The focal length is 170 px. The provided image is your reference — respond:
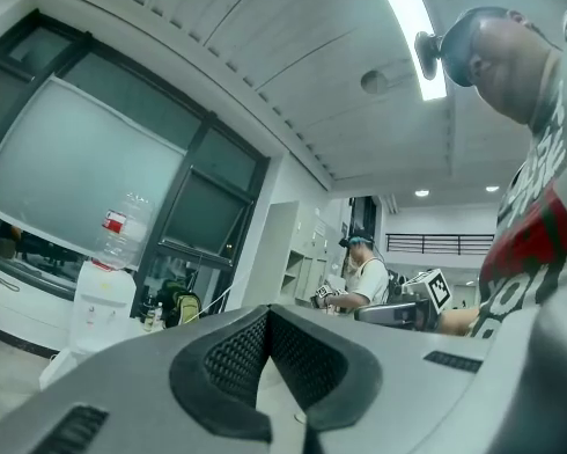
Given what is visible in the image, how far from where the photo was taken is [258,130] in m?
1.754

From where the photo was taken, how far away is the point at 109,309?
0.579 metres

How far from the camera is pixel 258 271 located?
1.614 meters

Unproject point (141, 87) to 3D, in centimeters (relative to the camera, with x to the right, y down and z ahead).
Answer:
(-132.0, -136.4, 107.5)

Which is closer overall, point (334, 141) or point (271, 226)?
point (271, 226)

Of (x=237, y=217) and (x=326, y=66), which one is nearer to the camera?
(x=326, y=66)

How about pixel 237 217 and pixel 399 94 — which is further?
pixel 237 217

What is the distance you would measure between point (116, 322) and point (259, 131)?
204.6 cm

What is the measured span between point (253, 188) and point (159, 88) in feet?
4.984

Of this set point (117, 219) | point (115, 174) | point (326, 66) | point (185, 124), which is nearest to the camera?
point (117, 219)

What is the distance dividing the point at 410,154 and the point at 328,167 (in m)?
1.127

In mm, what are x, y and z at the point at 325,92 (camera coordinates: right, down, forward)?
(436, -1287, 1429)

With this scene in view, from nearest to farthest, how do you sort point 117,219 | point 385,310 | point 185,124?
1. point 385,310
2. point 117,219
3. point 185,124

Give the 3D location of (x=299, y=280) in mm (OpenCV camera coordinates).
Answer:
(149, 497, 1583)

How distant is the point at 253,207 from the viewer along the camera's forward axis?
6.528 feet

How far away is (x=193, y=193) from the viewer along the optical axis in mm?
1588

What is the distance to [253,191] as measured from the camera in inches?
80.63

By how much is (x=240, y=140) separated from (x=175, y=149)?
0.793 m

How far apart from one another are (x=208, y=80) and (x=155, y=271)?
6.329 ft

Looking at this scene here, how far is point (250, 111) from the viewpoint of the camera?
5.276 ft

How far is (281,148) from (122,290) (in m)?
2.032

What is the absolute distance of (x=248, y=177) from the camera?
2105mm

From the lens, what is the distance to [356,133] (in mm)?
1806
